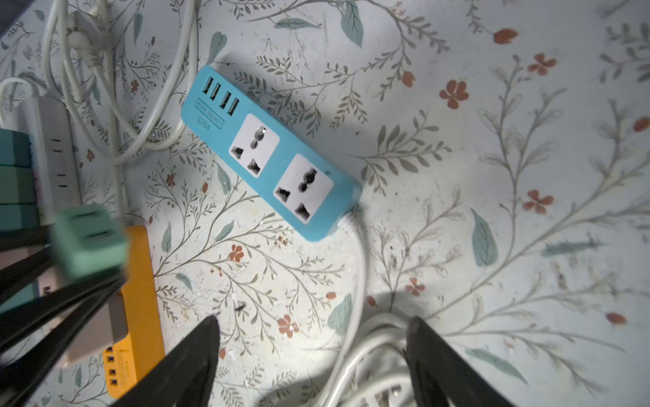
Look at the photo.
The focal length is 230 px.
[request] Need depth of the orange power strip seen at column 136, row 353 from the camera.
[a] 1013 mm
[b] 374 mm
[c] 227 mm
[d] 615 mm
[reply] [c]
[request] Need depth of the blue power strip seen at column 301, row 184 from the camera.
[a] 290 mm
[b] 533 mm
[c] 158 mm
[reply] [c]
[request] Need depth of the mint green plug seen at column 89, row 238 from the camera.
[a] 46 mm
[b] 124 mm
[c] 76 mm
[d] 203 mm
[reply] [b]
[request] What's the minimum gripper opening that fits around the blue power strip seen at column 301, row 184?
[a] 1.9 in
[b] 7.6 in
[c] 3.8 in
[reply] [a]
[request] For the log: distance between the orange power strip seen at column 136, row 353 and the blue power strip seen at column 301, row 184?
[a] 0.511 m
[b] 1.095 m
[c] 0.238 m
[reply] [c]
